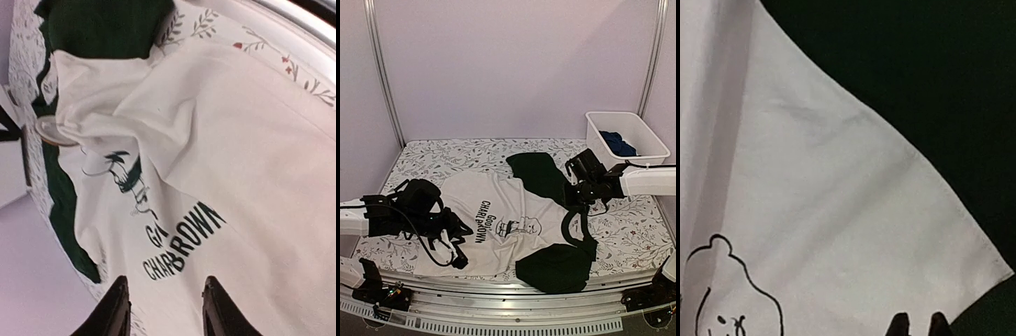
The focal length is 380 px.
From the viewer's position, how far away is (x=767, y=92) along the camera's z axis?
194 mm

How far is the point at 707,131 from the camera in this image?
206mm

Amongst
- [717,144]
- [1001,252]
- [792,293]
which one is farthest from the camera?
[717,144]

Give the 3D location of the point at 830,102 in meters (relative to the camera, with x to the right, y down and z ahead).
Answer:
(-0.009, -0.031, 0.180)

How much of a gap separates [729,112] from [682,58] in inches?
2.31

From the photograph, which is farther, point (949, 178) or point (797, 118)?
point (797, 118)

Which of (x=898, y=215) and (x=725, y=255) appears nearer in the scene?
(x=898, y=215)

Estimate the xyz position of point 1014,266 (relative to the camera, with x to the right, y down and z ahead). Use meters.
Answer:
(0.069, 0.043, 0.144)

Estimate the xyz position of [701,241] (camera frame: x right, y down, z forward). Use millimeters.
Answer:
(-85, 42, 203)

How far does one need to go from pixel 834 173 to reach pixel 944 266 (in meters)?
0.07

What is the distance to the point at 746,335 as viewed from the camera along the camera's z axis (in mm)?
189

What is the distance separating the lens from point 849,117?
176mm

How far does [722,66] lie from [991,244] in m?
0.17

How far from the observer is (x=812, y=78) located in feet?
0.61

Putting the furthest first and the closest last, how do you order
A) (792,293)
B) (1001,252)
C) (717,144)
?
(717,144)
(792,293)
(1001,252)

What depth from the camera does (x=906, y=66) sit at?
0.550 feet

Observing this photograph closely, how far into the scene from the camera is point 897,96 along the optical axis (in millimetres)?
168

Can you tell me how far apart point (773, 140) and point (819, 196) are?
3.8 centimetres

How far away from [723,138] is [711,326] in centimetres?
10.8

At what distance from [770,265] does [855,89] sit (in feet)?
0.32

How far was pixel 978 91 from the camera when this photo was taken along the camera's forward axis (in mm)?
155

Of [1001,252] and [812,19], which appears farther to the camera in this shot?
[812,19]

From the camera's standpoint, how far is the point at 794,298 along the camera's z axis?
0.589 ft
